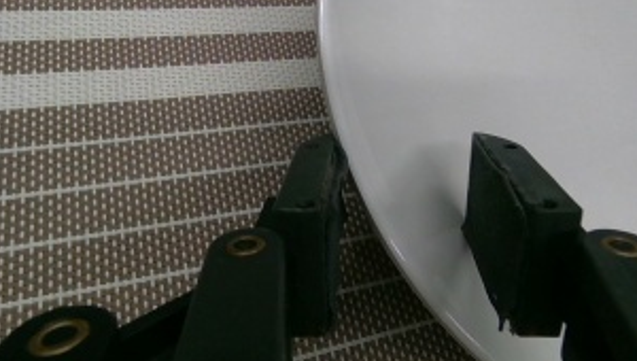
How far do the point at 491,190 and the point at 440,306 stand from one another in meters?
0.025

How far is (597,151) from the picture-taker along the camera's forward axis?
0.413ft

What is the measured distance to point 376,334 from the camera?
118 millimetres

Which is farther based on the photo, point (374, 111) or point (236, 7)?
point (236, 7)

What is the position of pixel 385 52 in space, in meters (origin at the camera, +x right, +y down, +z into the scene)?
(0.016, -0.030, 0.106)

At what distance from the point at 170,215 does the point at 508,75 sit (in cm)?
9.8

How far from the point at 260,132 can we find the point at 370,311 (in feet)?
0.192

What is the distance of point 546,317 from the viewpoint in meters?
0.075

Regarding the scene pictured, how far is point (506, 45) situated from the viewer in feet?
0.417

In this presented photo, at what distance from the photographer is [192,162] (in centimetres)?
13.0

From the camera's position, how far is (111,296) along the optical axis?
4.47 inches

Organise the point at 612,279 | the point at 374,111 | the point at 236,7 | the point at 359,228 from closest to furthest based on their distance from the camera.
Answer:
the point at 612,279 < the point at 374,111 < the point at 359,228 < the point at 236,7

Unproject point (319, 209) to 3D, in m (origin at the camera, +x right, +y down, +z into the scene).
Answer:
(0.000, 0.004, 0.074)

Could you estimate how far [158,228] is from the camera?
121 mm

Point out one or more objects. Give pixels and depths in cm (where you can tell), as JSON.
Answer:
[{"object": "placemat", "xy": [113, 88], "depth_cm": 13.5}, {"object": "plate", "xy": [580, 35]}]

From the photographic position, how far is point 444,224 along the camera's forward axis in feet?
0.317

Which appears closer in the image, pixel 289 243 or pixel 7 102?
pixel 289 243

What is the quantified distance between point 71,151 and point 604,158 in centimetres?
14.6
